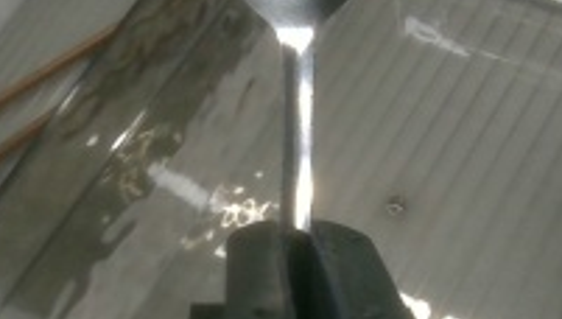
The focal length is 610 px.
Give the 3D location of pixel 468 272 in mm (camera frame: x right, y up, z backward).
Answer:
(73, -45, -241)

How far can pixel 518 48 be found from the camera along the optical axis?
285 millimetres

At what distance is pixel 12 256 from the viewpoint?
22.0 centimetres

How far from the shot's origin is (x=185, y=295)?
10.17 inches

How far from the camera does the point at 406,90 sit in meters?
0.285

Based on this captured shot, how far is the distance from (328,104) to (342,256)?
0.665 feet

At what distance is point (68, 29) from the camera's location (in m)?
0.348

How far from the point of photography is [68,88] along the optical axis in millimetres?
327

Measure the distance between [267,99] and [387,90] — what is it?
0.056 m

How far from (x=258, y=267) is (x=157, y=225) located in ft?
0.647

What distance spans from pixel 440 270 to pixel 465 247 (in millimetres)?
14

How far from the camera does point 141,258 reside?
0.271 meters

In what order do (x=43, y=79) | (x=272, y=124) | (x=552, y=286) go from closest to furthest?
(x=552, y=286) < (x=272, y=124) < (x=43, y=79)

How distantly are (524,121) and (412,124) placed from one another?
1.80 inches

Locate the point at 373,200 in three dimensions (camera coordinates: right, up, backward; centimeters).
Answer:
(3.9, -1.8, -26.3)

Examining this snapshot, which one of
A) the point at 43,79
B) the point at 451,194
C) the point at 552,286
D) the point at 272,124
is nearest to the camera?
the point at 552,286

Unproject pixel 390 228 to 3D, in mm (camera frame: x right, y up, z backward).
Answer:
(45, -29, -256)

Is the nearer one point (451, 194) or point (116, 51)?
point (116, 51)

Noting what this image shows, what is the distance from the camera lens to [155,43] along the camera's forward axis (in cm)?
25.0

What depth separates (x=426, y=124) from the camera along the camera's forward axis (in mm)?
276

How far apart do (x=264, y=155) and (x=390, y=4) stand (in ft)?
0.323

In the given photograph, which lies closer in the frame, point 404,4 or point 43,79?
point 404,4

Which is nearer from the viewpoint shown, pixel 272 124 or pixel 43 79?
pixel 272 124
